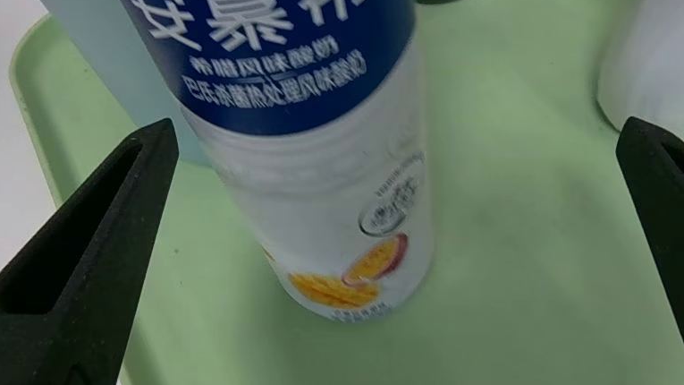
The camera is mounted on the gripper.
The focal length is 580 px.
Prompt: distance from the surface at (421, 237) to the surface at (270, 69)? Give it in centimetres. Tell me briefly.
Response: Measured point to point, the surface at (421, 237) and the surface at (270, 69) are 8.3 cm apart.

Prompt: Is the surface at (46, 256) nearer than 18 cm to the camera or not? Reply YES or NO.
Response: YES

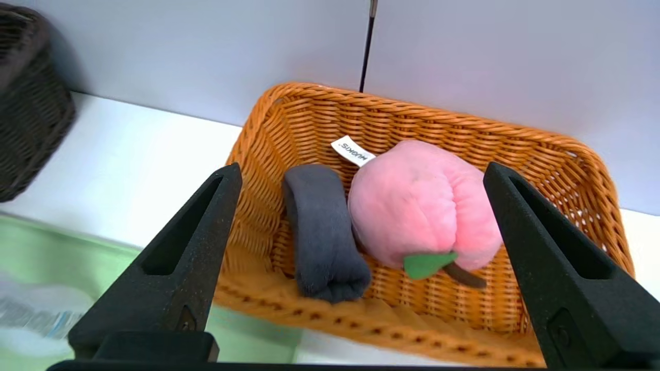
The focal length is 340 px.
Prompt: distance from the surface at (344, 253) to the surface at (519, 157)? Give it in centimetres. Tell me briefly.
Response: Measured point to point, the surface at (344, 253) and the surface at (519, 157) are 18.8 cm apart.

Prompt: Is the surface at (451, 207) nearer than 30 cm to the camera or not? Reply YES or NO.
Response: YES

